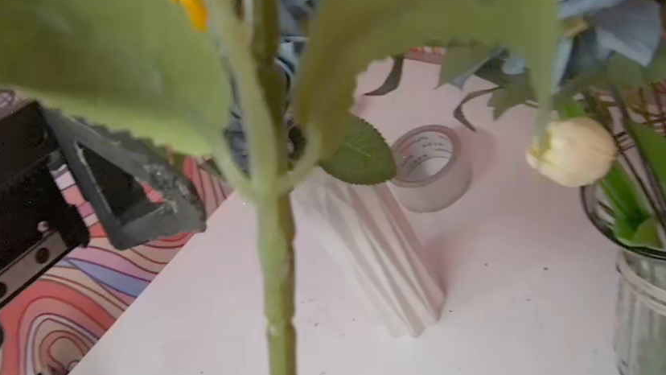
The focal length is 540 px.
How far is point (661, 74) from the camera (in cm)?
27.0
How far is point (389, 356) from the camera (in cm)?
56.3
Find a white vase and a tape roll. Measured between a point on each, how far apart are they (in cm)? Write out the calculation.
White vase: at (354, 217), depth ≈ 47.1 cm
Tape roll: at (429, 183), depth ≈ 64.0 cm
Gap in the image plane ≈ 11.0 cm
Depth gap = 64.0 - 47.1 = 16.9 cm
Total distance = √(gap in the image plane² + depth gap²) = √(11.0² + 16.9²) = 20.2 cm
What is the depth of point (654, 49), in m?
0.260
